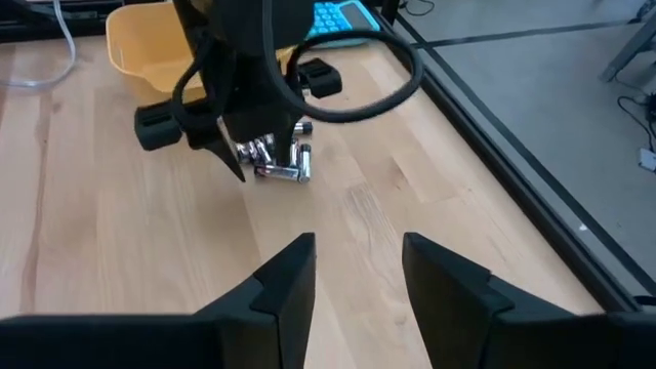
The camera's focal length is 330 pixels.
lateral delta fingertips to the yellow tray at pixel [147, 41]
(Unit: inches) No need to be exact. 9 inches to the left
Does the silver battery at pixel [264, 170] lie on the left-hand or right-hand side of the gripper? left
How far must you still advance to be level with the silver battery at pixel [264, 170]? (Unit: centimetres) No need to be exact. approx. 24 centimetres
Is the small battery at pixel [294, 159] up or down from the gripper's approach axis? down
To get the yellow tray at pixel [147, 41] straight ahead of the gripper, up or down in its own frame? up
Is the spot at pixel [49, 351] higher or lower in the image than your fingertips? lower
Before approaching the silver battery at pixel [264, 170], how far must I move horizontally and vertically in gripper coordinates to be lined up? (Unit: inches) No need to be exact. 3 inches to the left, 2 inches down
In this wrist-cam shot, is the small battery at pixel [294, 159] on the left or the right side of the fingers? left
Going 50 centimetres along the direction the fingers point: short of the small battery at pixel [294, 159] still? nope
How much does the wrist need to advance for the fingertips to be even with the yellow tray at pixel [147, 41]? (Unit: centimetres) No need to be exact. approx. 35 centimetres
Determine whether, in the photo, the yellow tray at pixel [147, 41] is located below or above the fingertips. above
